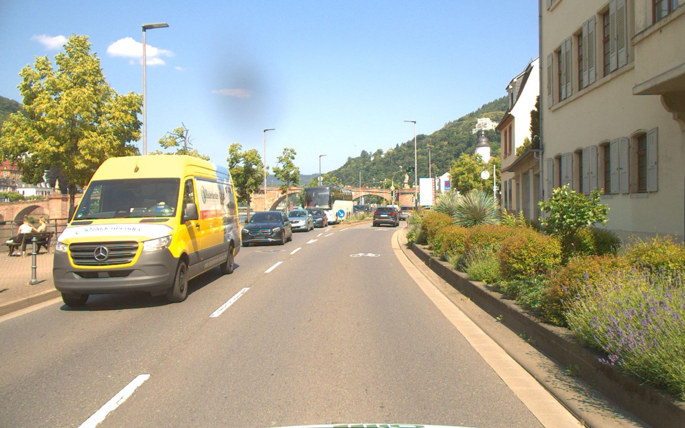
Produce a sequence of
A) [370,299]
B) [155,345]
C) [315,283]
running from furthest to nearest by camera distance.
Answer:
1. [315,283]
2. [370,299]
3. [155,345]

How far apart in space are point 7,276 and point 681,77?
50.5 feet

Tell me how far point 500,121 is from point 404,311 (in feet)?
113

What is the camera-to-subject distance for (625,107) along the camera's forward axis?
15.7 m

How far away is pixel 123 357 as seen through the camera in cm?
626

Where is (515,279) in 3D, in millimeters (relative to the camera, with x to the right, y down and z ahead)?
(2280, 899, 7831)

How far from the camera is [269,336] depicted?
7.01 meters

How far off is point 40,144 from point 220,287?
1234 cm

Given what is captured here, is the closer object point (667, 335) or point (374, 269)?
point (667, 335)

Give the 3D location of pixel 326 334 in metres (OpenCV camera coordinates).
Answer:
(-0.26, 1.46, 7.12)

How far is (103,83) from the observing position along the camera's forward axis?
23.5 m

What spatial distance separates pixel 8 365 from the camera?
20.0ft

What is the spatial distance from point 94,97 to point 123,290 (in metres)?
15.6

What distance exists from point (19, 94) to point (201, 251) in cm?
1482

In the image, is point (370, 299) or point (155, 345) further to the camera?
point (370, 299)

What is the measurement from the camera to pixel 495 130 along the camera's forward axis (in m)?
44.1

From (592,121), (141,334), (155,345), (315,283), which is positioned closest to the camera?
(155,345)

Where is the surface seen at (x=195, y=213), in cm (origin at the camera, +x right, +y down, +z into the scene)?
(-276, 5, 1041)

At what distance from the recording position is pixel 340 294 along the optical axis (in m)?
10.4

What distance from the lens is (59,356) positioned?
6.45 meters

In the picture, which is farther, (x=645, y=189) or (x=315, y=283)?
(x=645, y=189)

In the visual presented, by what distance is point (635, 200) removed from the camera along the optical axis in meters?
15.1

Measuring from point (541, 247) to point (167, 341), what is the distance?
5042mm
